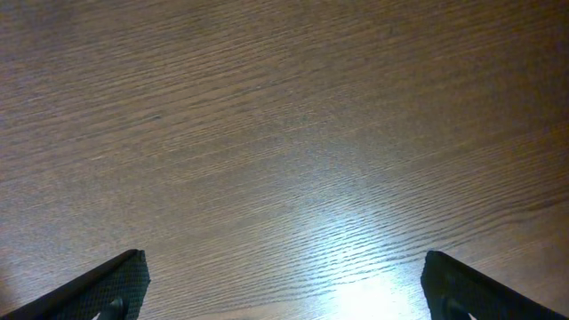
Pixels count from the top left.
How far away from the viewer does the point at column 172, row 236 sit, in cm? 22.1 cm.
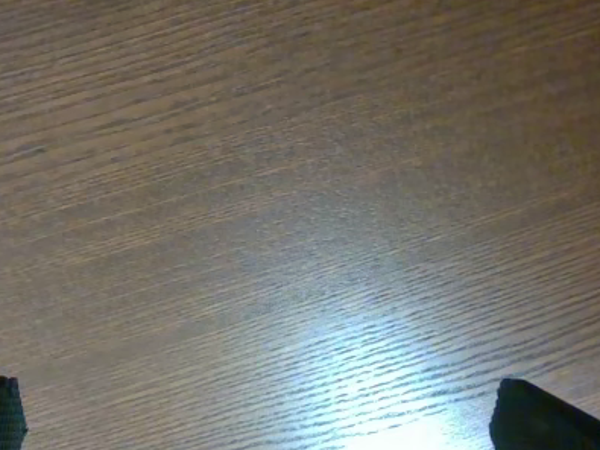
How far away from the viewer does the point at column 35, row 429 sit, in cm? 21.6 cm.
